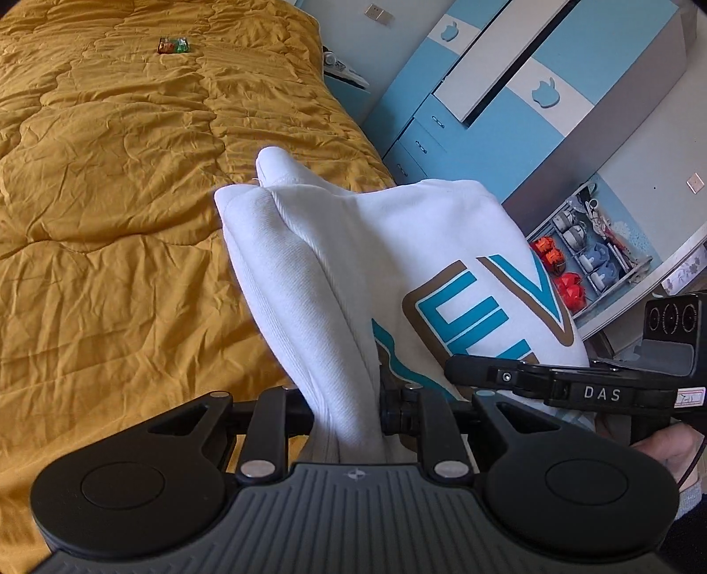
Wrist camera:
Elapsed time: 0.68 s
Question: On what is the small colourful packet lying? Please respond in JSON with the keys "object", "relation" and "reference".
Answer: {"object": "small colourful packet", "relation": "on", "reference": "yellow quilted cover"}

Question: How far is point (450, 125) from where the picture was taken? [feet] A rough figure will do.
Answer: Around 5 ft.

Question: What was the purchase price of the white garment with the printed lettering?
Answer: The purchase price of the garment cannot be determined from the photo.

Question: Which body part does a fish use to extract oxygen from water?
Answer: A fish uses its gills to extract oxygen from water.

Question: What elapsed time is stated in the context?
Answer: 0.68 s

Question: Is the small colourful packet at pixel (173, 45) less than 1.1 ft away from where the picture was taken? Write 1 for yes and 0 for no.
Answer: 0

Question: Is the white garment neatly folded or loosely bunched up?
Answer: The white garment is loosely bunched up.

